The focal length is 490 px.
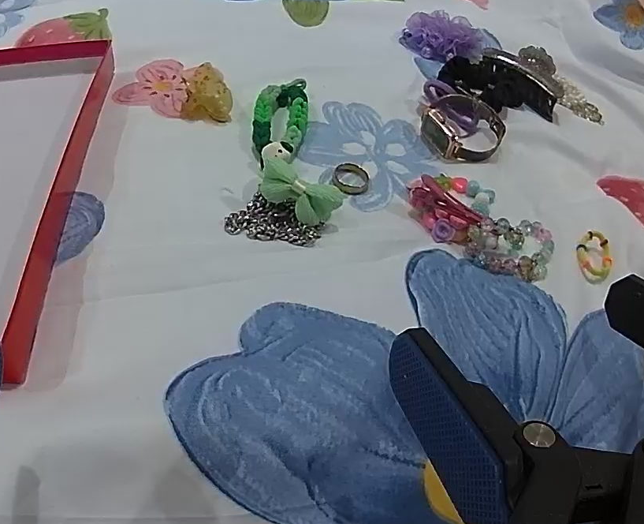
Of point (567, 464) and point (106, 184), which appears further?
point (106, 184)

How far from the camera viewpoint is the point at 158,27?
0.38m

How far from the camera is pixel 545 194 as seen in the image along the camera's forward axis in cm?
31.7

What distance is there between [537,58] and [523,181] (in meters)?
0.17

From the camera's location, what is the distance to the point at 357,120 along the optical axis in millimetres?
337

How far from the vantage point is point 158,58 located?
0.35 meters

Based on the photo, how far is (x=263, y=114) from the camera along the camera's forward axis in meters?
0.30

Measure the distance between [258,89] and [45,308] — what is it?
224 millimetres

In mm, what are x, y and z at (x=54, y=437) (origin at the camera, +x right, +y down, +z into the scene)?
(-86, 63, 140)

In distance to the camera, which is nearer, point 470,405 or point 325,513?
point 470,405

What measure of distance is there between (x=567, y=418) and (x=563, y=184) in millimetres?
191

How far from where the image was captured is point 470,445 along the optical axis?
0.279ft

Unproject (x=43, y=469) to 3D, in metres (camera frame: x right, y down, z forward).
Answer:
(-0.086, 0.072, 0.131)

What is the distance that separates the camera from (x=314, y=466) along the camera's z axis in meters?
0.16

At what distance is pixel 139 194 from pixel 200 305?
0.282ft

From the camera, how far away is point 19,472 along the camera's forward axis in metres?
0.13

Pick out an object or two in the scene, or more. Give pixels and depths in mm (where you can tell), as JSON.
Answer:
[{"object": "yellow band", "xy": [596, 254]}, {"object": "green bow", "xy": [301, 194], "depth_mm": 249}, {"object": "ring", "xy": [352, 177]}, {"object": "watch", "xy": [459, 132], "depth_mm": 348}, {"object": "empty red tray", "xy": [68, 181], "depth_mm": 235}, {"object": "green braided band", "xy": [276, 113]}]

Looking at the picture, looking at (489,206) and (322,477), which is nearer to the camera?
(322,477)
